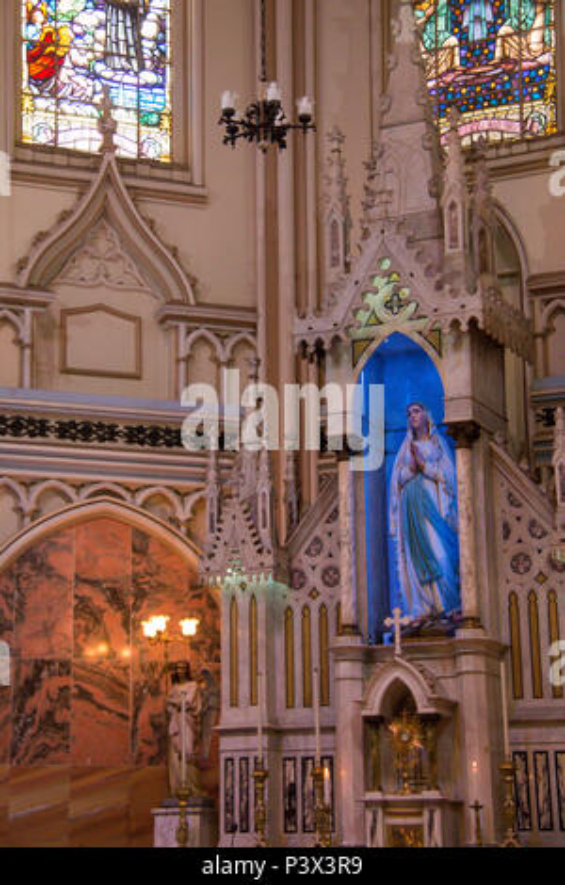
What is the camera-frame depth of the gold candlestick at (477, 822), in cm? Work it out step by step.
Opposite edges: (475, 799), (476, 846)
Real size across the view: about 34.0 cm
Size in the image = sqrt((476 - 475)^2 + (846 - 799)^2) = 47 px
Focal length: about 1810 px
Depth = focal length * real size / size in the image = 1810 * 34.0 / 47 = 1309.4 cm
